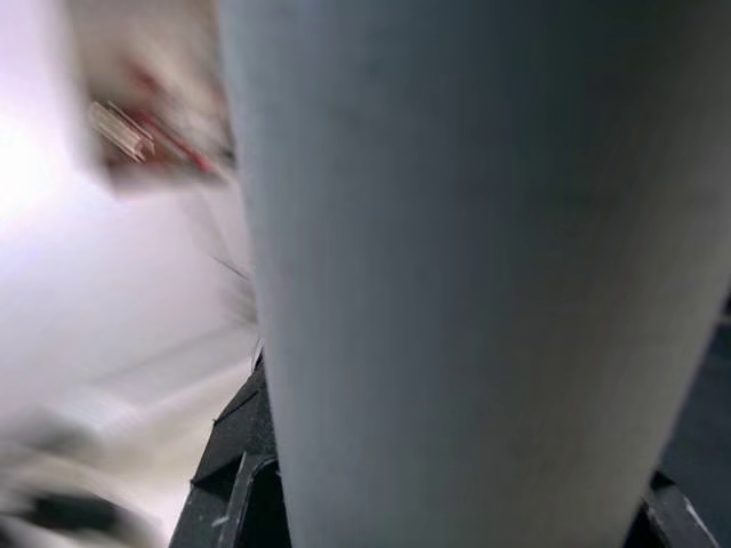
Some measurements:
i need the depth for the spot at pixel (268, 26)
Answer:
37 millimetres
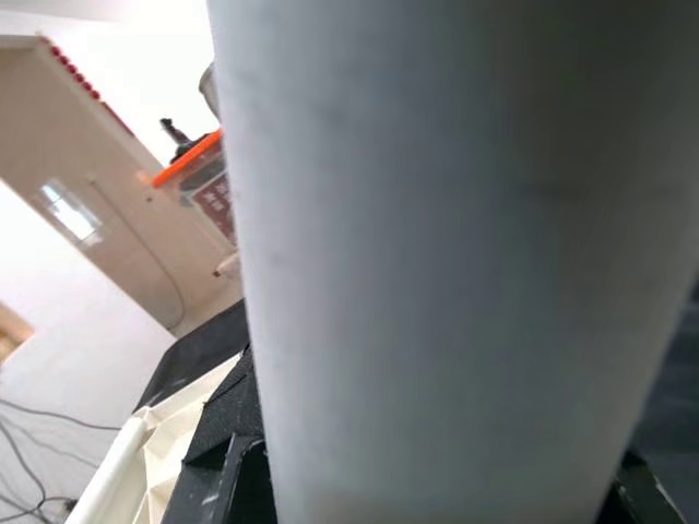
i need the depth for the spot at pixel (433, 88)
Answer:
35 millimetres
